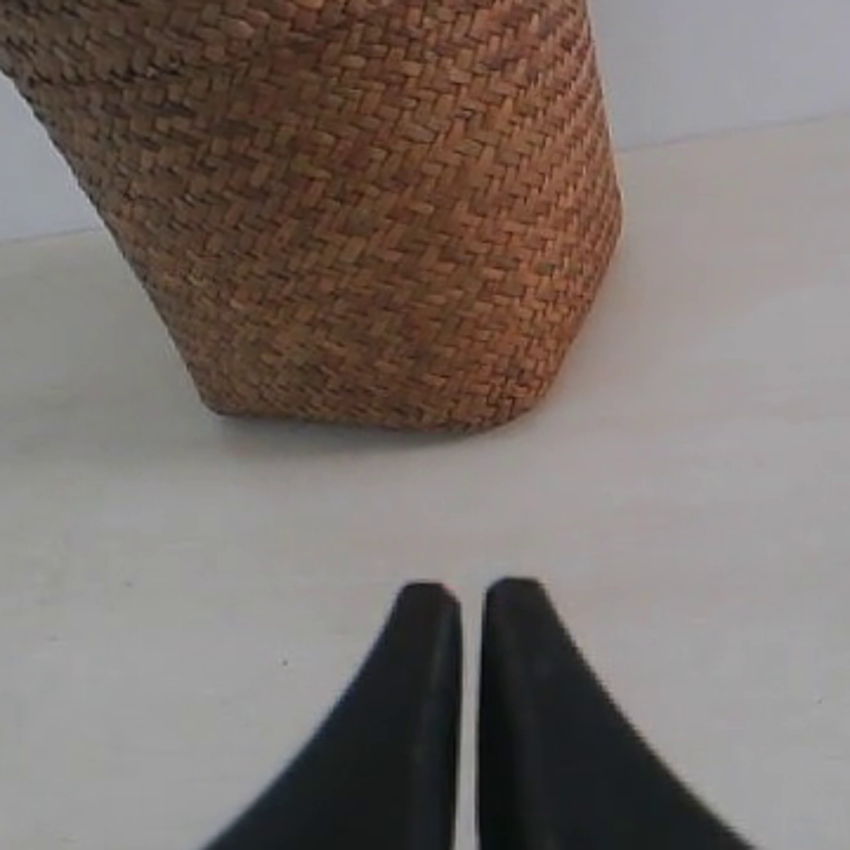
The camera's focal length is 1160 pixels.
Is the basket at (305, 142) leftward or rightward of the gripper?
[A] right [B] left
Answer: B
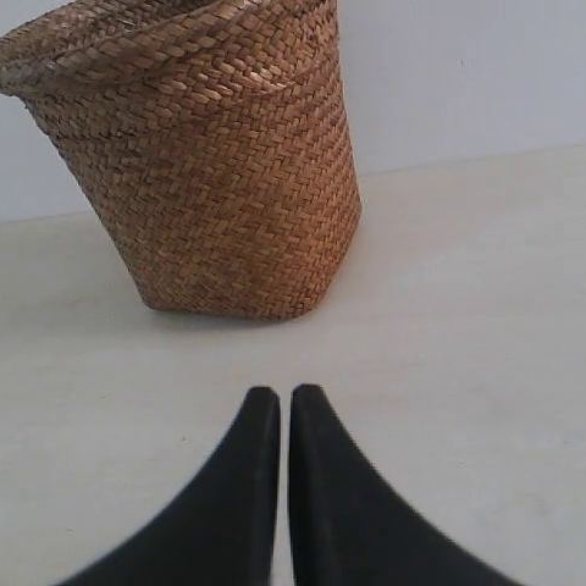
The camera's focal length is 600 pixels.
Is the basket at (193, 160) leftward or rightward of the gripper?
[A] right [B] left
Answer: B
